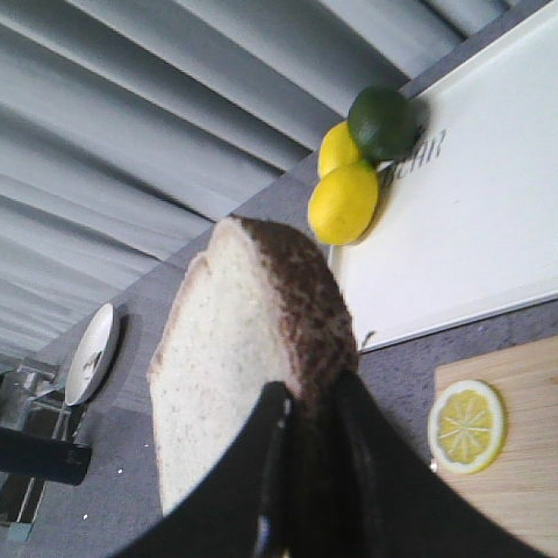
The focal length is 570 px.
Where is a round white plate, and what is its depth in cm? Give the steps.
Position in the image: (95, 349)
Edges: (71, 404), (114, 310)
Span in the image = √((114 − 71)² + (404 − 310)²) = 103 px
True span ≈ 20.3 cm
Distance = focal length × true span / span in the image = 570 × 20.3 / 103 = 112.3 cm
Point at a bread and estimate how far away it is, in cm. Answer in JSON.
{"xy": [258, 314], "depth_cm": 13.3}
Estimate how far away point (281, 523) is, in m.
0.07
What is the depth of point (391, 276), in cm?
51.8
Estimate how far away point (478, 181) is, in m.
0.47
